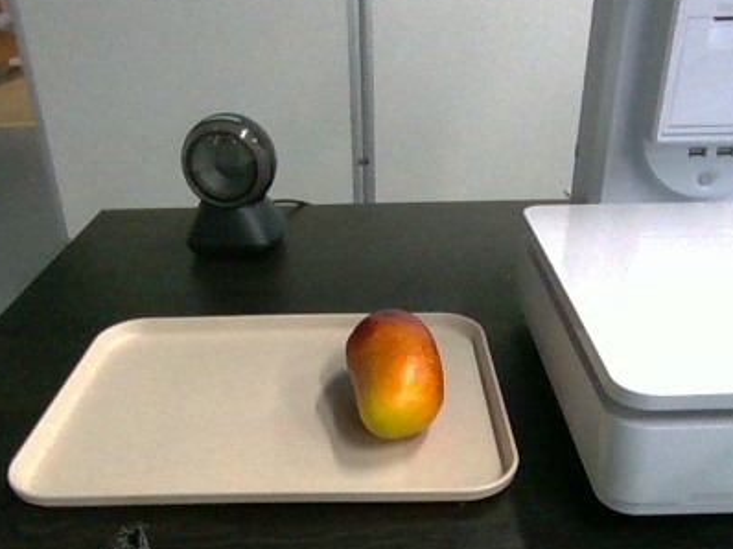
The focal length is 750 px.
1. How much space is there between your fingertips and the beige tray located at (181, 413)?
~42.8 cm
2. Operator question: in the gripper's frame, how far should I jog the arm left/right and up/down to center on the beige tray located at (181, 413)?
left by 14.0 cm; down by 21.0 cm
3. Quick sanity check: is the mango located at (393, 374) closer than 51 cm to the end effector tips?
yes
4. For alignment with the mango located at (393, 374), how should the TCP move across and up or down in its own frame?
right by 0.1 cm; down by 16.0 cm
